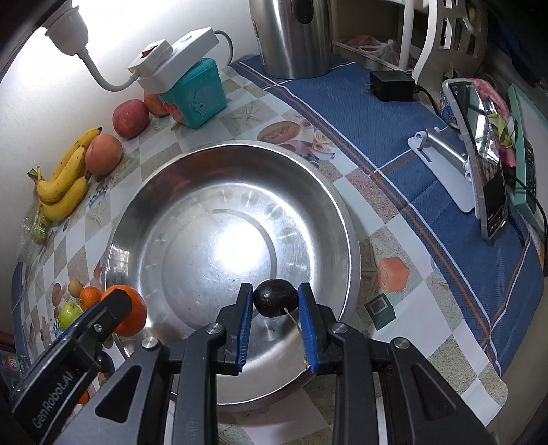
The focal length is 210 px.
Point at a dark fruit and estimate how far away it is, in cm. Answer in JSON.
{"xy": [276, 294], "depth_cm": 11.6}
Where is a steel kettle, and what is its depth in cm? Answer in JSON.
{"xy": [291, 58], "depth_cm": 25.0}
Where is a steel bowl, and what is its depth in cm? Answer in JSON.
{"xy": [225, 215], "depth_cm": 19.8}
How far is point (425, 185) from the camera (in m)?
0.18
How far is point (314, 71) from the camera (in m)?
0.27
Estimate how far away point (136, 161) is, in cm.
26.0
